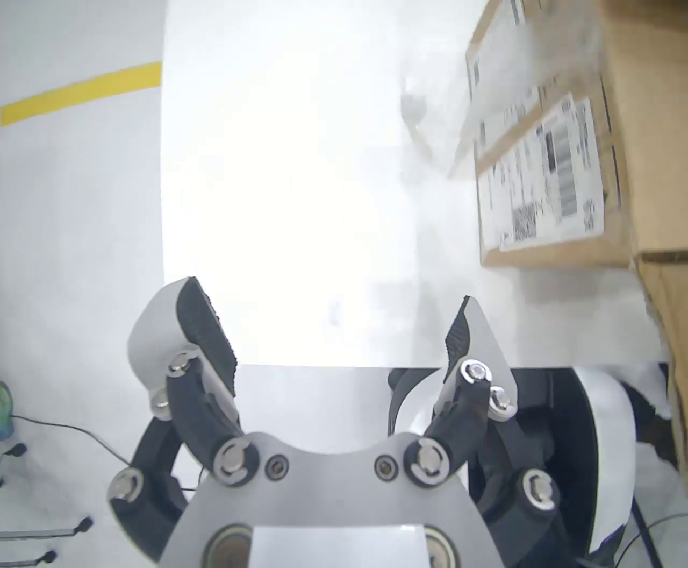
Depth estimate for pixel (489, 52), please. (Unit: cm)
About 21.5 centimetres.
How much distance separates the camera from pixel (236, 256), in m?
About 0.291 metres.
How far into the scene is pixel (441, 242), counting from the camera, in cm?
About 27.3 centimetres.
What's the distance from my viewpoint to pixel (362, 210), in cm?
About 27.7 centimetres.
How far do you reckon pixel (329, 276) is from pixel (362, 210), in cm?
About 7.9 centimetres.
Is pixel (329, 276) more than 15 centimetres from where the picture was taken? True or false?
True.
